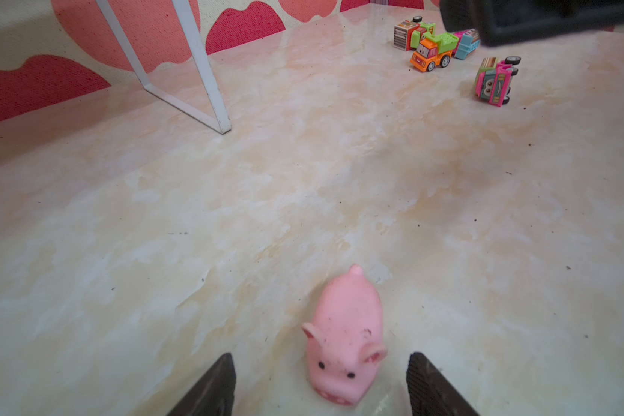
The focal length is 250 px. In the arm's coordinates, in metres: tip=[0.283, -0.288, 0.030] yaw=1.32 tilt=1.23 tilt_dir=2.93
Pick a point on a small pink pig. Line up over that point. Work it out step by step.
Small pink pig: at (346, 339)
Going straight down, the gripper lands at: (320, 365)
Gap right in the image ≈ 0.009 m
Gap up in the image ≈ 0.008 m
Image right, in the arm's axes = (cos(yaw), sin(yaw)) = (cos(1.32), sin(1.32)) = (0.248, 0.969)
Image up, in the arm's axes = (-sin(yaw), cos(yaw)) = (-0.969, 0.248)
Move = gap right × image right + gap up × image up = 0.009 × (0.248, 0.969) + 0.008 × (-0.969, 0.248) = (-0.006, 0.011) m
New position = tip + move = (0.283, -0.288) + (-0.006, 0.011) = (0.277, -0.277) m
Distance to move = √((-0.006)² + 0.011²) = 0.013 m
Lined up before the move (within 0.02 m)? 0.013 < 0.02, so yes
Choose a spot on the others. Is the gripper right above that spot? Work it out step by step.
Others: at (431, 54)
Going straight down, the gripper lands at: (320, 365)
Gap right in the image ≈ 0.136 m
Gap up in the image ≈ 0.318 m
Image right, in the arm's axes = (cos(yaw), sin(yaw)) = (cos(1.32), sin(1.32)) = (0.248, 0.969)
Image up, in the arm's axes = (-sin(yaw), cos(yaw)) = (-0.969, 0.248)
Move = gap right × image right + gap up × image up = 0.136 × (0.248, 0.969) + 0.318 × (-0.969, 0.248) = (-0.274, 0.211) m
New position = tip + move = (0.283, -0.288) + (-0.274, 0.211) = (0.009, -0.077) m
Distance to move = √((-0.274)² + 0.211²) = 0.346 m
Lined up (within 0.02 m)? 0.346 ≥ 0.02, so no
